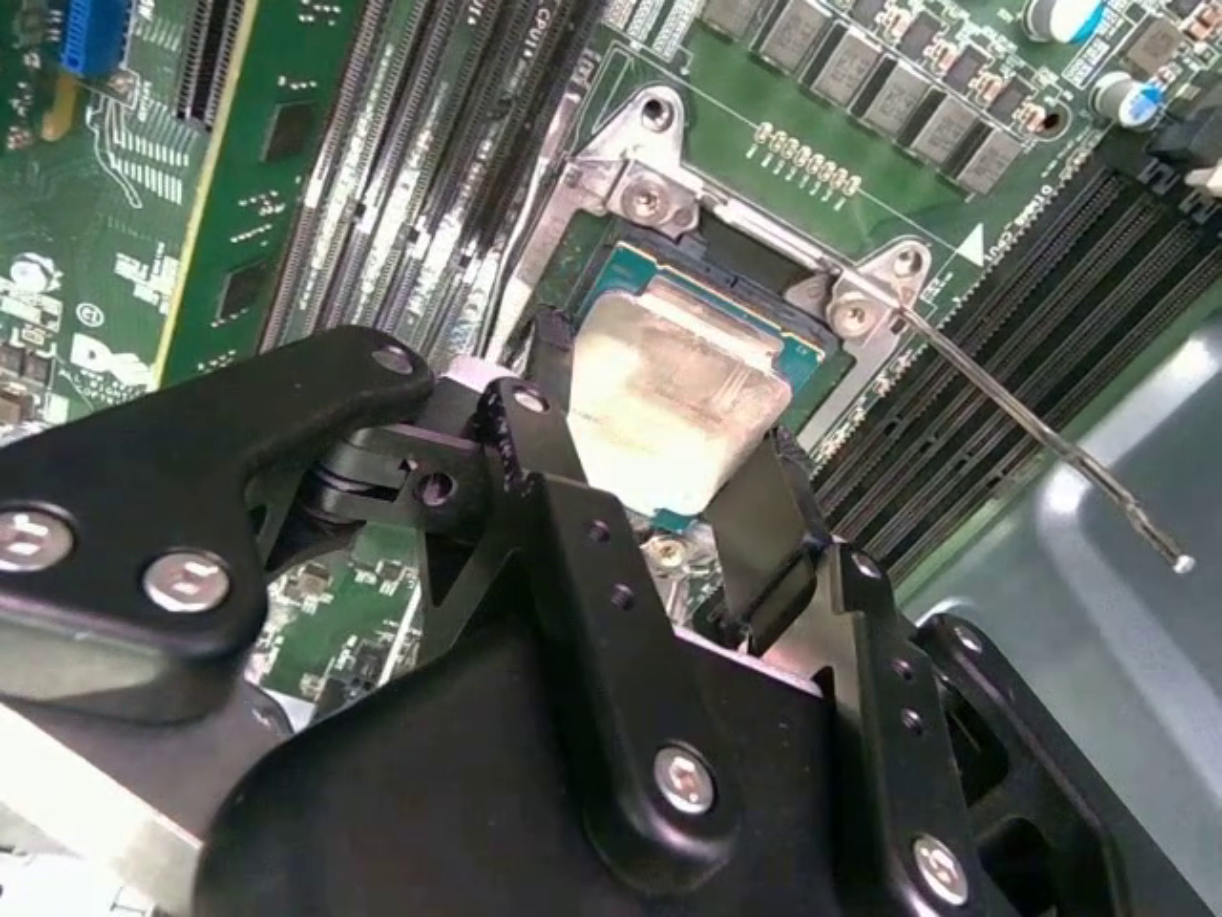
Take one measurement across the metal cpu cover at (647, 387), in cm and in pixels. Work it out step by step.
Physical span ≈ 4.0 cm
Edges: (574, 354), (758, 439)
Span in pixels = √((758 - 574)² + (439 - 354)²) = 203 px
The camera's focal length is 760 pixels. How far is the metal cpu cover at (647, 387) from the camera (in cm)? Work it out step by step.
Depth = focal length · physical span / span in pixels = 760 · 4.0 / 203 = 15.0 cm
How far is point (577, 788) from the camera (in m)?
0.064
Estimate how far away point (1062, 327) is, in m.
0.151
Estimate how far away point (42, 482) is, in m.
0.061
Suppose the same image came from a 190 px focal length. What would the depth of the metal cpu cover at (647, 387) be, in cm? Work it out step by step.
Depth = focal length · physical span / span in pixels = 190 · 4.0 / 203 = 3.7 cm
